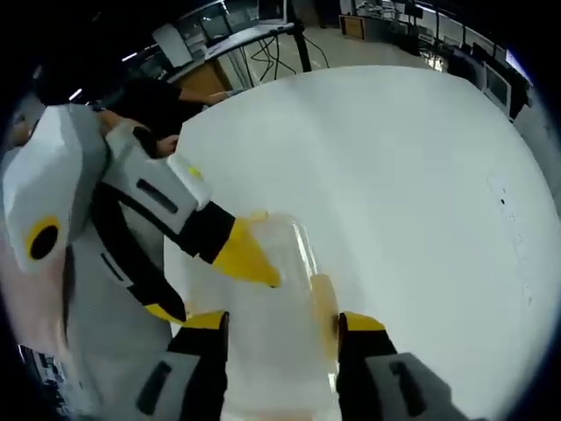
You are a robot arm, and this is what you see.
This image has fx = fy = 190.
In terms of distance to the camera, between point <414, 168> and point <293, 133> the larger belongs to point <293, 133>.
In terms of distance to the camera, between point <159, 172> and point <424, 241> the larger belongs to point <424, 241>.
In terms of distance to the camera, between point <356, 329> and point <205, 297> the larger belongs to point <205, 297>.
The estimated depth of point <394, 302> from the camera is sixteen centimetres.
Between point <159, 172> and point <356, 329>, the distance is twelve centimetres.
